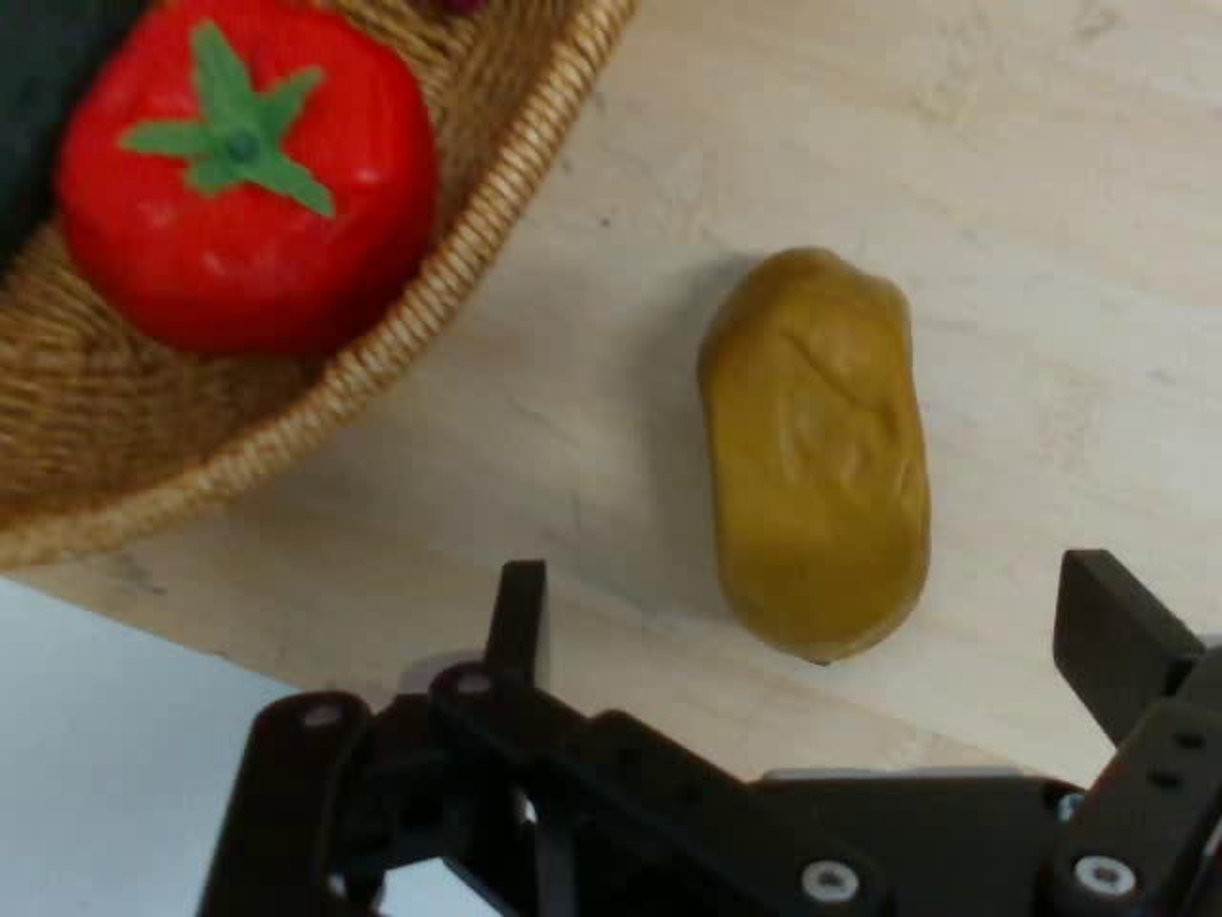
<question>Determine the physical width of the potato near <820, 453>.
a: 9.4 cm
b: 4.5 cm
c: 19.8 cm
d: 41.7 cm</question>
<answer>b</answer>
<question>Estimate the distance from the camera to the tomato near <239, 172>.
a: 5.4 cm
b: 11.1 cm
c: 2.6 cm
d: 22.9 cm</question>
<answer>d</answer>
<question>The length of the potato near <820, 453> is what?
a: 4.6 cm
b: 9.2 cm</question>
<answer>b</answer>
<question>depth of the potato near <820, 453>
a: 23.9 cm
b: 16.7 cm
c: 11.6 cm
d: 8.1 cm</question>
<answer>a</answer>
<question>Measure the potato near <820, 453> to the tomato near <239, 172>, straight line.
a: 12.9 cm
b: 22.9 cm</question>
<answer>a</answer>
